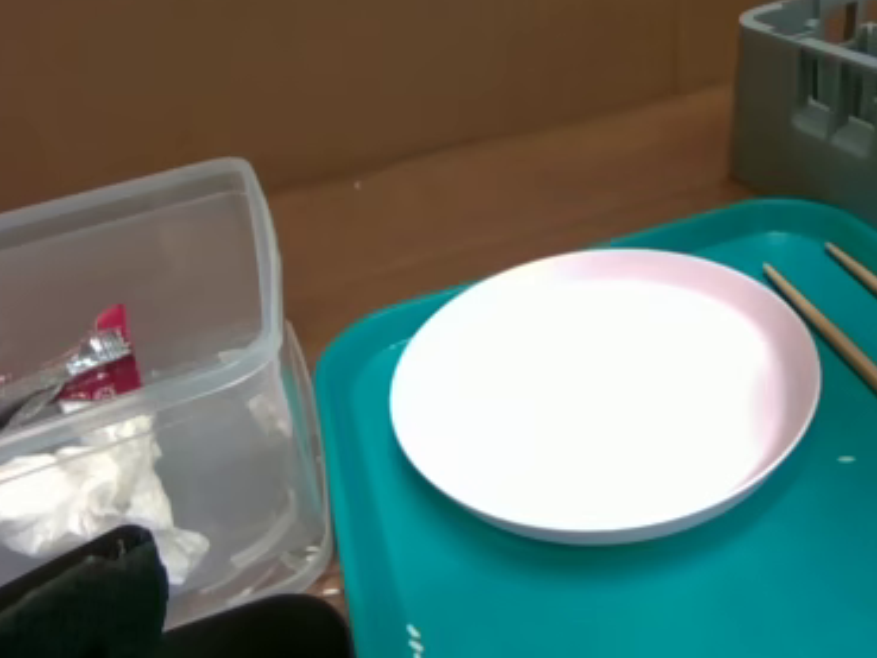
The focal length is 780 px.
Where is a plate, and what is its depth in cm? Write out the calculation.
Location: (607, 381)
Opposite edges: (390, 396), (818, 396)
Size in pixels = 818 − 390 = 428 px
Actual size ≈ 18.4 cm
Distance from the camera = focal length × actual size ÷ size in pixels = 780 × 18.4 ÷ 428 = 33.5 cm
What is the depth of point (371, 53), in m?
0.56
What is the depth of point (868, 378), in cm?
33.8
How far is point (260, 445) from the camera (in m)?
0.26
